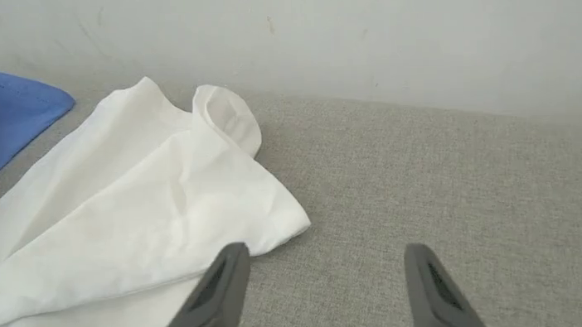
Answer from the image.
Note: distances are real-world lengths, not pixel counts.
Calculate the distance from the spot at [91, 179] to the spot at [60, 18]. 36.8 centimeters
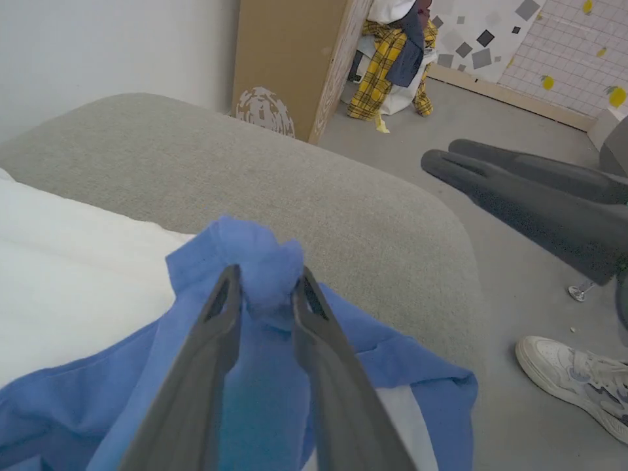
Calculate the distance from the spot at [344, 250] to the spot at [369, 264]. 2.3 centimeters
